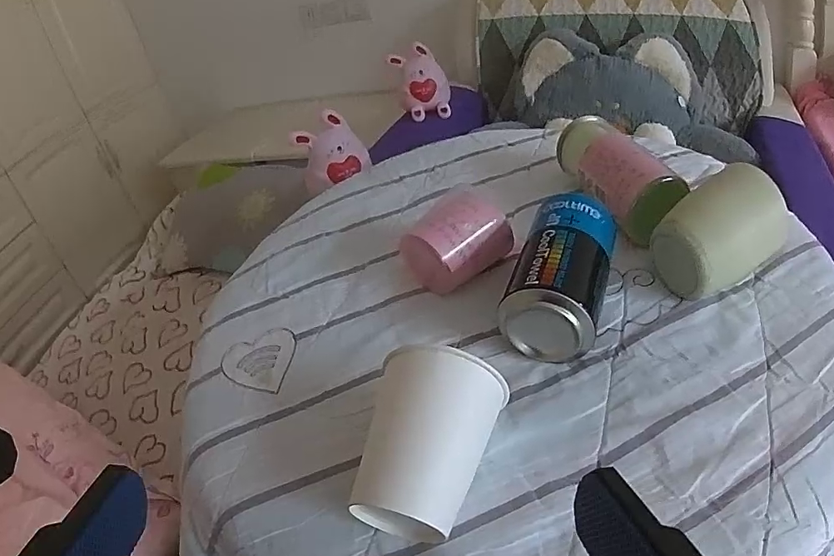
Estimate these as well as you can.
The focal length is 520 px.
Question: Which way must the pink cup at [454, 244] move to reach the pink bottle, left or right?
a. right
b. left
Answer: a

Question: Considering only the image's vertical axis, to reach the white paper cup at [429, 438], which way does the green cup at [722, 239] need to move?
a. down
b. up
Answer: a

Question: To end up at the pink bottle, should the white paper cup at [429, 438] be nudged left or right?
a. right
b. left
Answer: a

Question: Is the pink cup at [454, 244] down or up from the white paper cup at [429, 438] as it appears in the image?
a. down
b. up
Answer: b

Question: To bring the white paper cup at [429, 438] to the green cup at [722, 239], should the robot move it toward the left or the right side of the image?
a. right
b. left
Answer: a

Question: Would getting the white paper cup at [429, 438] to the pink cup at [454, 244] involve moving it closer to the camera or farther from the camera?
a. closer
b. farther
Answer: b

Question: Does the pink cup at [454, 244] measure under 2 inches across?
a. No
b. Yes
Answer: a

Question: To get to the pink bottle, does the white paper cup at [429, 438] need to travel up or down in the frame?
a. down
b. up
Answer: b

